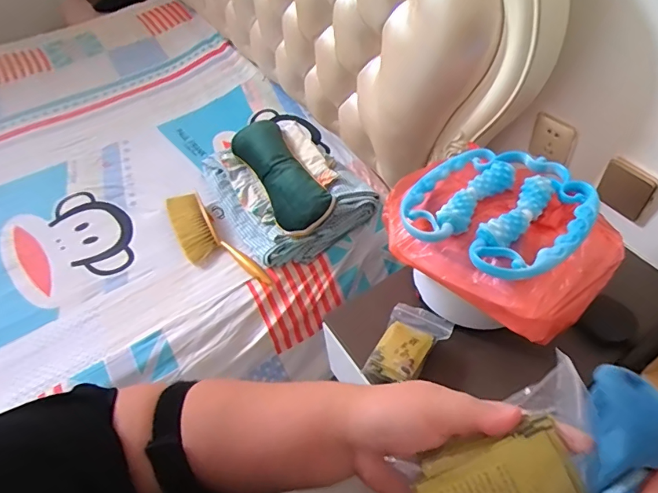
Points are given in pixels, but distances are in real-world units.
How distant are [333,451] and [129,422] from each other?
0.148 m

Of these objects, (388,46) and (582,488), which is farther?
(388,46)

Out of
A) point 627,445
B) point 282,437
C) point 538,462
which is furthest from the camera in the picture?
point 282,437

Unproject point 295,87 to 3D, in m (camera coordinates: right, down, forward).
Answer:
(-0.099, -0.479, 1.384)

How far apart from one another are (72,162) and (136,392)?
4.228 feet

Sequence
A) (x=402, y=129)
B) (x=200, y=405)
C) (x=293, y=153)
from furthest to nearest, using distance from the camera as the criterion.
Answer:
(x=293, y=153) → (x=402, y=129) → (x=200, y=405)

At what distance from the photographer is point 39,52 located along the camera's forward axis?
1.785m

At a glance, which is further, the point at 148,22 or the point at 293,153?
the point at 148,22

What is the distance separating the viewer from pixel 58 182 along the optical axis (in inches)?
54.18

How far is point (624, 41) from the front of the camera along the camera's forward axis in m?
0.705

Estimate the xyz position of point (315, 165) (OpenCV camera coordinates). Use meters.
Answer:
(-0.033, -0.214, 1.205)

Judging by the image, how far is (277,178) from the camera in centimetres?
115.3

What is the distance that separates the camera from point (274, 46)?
4.454ft

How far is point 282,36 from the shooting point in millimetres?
1304

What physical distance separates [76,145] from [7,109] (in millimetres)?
352

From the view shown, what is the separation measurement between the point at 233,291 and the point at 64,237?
18.90 inches

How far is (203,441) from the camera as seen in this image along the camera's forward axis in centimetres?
31.3

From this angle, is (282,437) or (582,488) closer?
(582,488)

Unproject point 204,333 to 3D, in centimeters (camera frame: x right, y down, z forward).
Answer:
(-26.7, 18.9, 101.6)

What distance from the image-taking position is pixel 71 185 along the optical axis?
1.343 meters

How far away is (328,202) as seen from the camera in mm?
1057

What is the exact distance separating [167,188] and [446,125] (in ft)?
2.867

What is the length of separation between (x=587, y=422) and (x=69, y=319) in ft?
3.474
